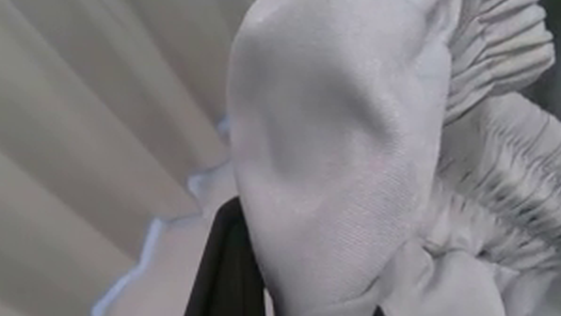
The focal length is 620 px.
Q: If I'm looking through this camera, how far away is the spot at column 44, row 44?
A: Approx. 114.4 centimeters
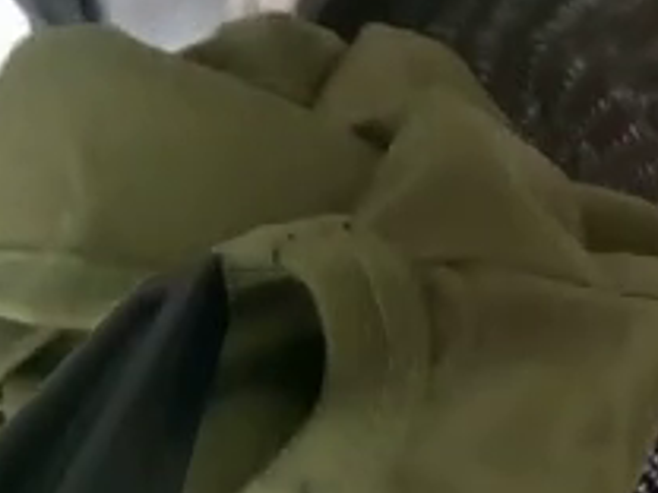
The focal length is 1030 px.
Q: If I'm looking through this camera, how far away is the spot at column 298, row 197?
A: Approx. 16.4 centimeters
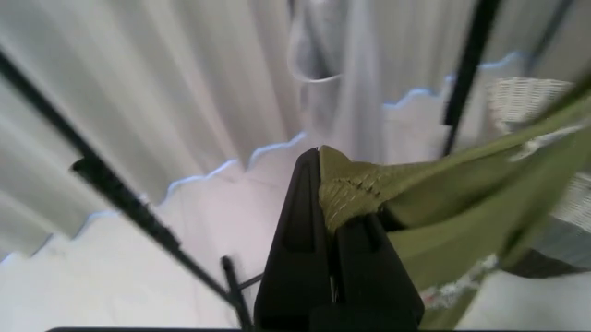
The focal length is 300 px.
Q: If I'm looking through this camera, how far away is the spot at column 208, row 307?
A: Approx. 99.2 centimeters
